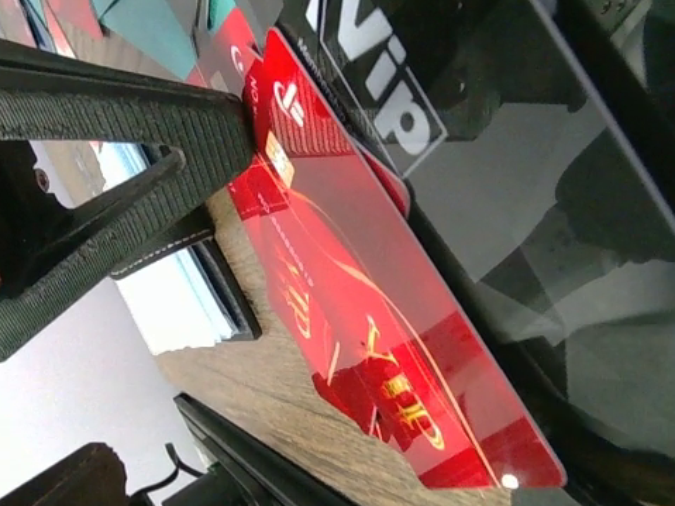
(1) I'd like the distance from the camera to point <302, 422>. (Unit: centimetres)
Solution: 21.9
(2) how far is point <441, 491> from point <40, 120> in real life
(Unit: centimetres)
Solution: 12.4
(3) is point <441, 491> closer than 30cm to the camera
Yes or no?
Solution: Yes.
